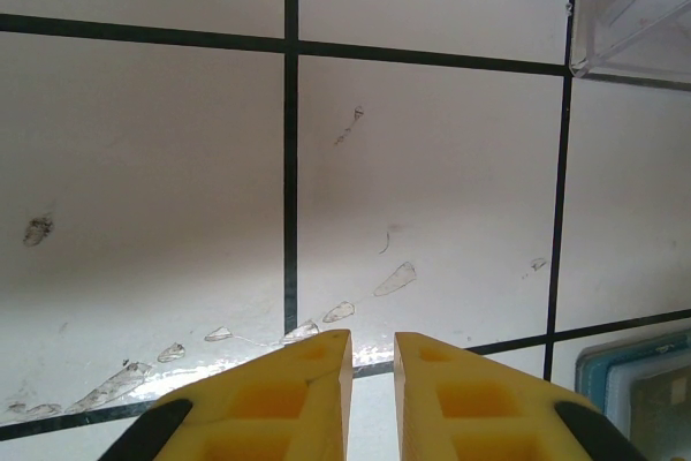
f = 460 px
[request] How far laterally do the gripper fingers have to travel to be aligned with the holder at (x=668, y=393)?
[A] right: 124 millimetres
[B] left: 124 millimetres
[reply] A
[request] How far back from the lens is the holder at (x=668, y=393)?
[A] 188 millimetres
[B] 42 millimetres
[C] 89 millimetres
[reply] A
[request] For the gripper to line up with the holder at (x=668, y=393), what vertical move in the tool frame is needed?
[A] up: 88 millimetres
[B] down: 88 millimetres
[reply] B
